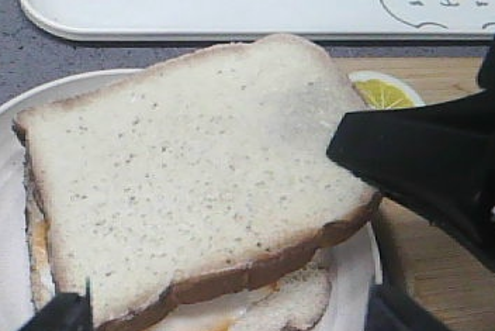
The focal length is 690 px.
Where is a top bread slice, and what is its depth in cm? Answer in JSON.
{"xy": [184, 185], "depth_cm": 26.7}
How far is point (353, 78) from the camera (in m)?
0.401
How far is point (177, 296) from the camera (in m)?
0.253
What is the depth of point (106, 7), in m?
0.417
